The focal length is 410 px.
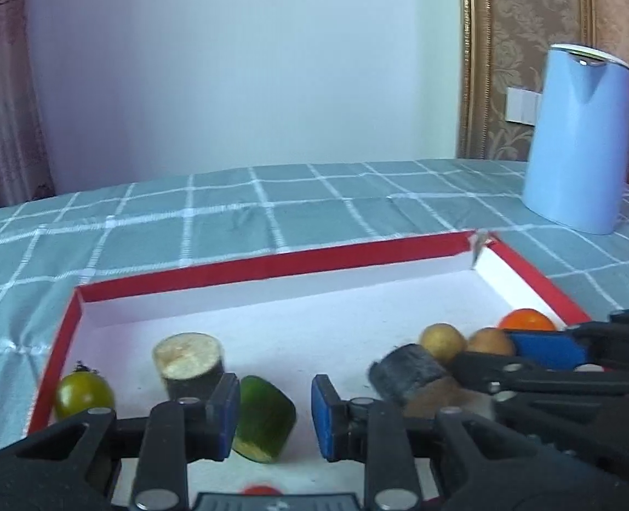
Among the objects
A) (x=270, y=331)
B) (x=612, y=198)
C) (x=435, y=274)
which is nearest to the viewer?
(x=270, y=331)

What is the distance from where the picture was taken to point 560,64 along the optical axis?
406 millimetres

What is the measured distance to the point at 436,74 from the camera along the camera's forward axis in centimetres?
98.8

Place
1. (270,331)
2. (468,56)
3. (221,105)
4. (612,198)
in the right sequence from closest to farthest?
(270,331) < (612,198) < (468,56) < (221,105)

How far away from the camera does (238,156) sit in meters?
1.114

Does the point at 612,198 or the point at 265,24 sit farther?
the point at 265,24

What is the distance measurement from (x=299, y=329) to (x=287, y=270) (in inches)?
1.85

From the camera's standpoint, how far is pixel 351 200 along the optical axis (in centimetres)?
47.7

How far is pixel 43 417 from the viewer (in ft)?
0.510

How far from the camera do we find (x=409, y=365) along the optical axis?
19.2 cm

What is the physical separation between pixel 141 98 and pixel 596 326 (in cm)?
116.7

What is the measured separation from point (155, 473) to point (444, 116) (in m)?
1.131

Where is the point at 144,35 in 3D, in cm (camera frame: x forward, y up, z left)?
(94.2, 61.7, 45.1)

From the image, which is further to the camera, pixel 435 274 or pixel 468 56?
pixel 468 56

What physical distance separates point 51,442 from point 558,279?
38.9cm

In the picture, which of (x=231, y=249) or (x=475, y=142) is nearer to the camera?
(x=231, y=249)

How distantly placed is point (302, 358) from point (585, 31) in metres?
1.170

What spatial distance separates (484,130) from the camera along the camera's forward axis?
951 millimetres

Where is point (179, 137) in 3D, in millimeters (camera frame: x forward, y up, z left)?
(1082, 340, 374)

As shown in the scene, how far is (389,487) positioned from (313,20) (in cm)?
109.5

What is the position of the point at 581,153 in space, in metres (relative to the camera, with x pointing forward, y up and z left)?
(0.419, 0.132, -0.335)

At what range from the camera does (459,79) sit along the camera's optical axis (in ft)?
2.980

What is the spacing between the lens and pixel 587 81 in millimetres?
378
